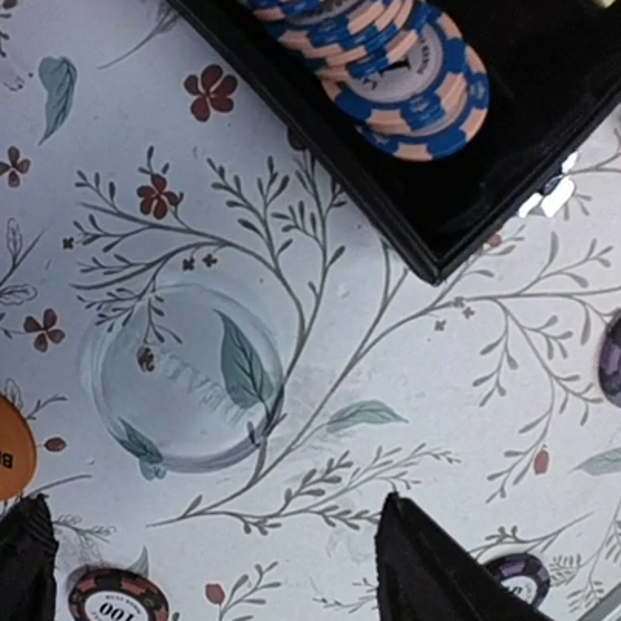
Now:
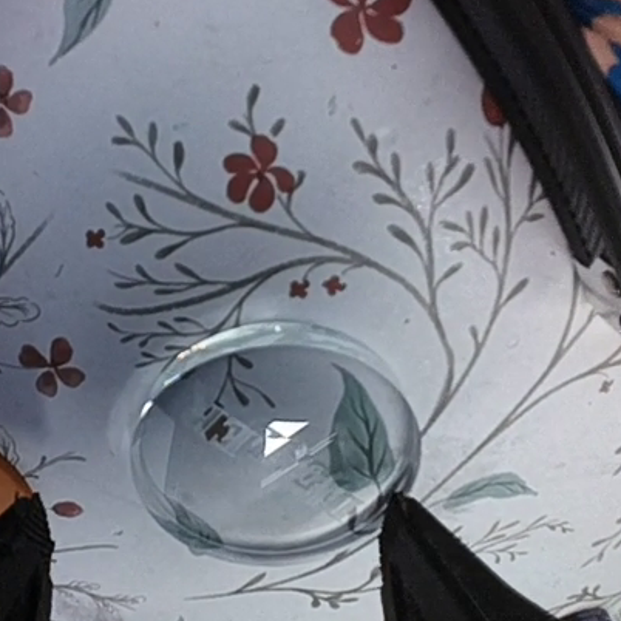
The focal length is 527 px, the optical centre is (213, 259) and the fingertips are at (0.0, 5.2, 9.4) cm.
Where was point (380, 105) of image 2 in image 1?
[223, 148]
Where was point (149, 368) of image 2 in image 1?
[103, 325]
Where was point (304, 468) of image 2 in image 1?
[208, 389]
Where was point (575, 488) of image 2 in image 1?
[445, 418]
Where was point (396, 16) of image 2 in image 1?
[228, 95]
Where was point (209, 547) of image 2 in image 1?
[153, 463]
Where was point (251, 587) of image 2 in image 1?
[193, 511]
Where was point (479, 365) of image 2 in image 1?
[322, 310]
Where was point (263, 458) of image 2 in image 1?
[179, 382]
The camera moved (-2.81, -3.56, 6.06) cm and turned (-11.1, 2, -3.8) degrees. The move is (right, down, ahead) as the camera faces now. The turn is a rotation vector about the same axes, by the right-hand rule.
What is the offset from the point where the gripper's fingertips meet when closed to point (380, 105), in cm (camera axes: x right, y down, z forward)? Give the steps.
Same point in image 1: (223, 148)
Lens distortion: large, but it mostly cancels out here
Without the rotation = (223, 148) rotated by (11.1, -2, 3.8) degrees = (216, 36)
Disparity in x = 216 - 380 = -164 px
Pixels from centre = 216 - 213 = 3 px
Depth = (focal length · move right - pixels from centre · move ahead) / disparity = (527 · (-2.81) - 3 · 6.06) / (-164) = (-1480.87 - 18.18) / (-164) = -1499.05 / (-164) = 9.1 cm
Right of the camera ≈ 3.1 cm
Down from the camera ≈ -2.9 cm
From the fingertips = (right, down, depth) - fingertips = (3.1, -2.9, 9.1) - (0.0, 5.2, 9.4) = (3.1, -8.1, -0.3) cm
Between the fingers? no
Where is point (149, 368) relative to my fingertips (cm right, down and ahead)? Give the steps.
Same point in image 1: (103, 325)
Lens distortion: small
Without the rotation = (103, 325) rotated by (11.1, -2, 3.8) degrees = (83, 215)
Disparity in y = 215 - 368 = -153 px
Pixels from centre = 215 - 259 = -44 px
Depth = (focal length · move down - pixels from centre · move ahead) / disparity = (527 · (-3.56) - (-44) · 6.06) / (-153) = (-1876.12 - (-266.64)) / (-153) = -1609.48 / (-153) = 10.5 cm
Right of the camera = (x - centre x) · depth / focal length = (149 - 213) · 10.5 / 527 = -1.3 cm
Down from the camera = (y - centre y) · depth / focal length = (368 - 259) · 10.5 / 527 = 2.2 cm
From the fingertips = (right, down, depth) - fingertips = (-1.3, 2.2, 10.5) - (0.0, 5.2, 9.4) = (-1.3, -3.0, 1.1) cm
Between the fingers? no
